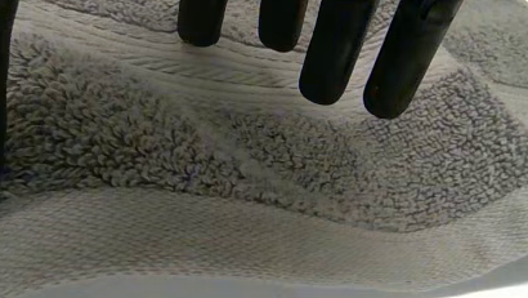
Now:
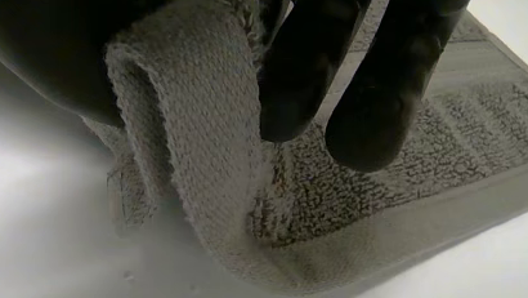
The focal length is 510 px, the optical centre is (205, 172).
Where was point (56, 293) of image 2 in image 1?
out of view
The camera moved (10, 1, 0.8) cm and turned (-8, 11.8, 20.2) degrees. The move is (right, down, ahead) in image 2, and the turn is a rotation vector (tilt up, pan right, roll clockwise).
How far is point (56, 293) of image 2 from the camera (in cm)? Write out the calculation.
Same point in image 1: out of view, so can't triangulate
Depth ≈ 13.1 cm
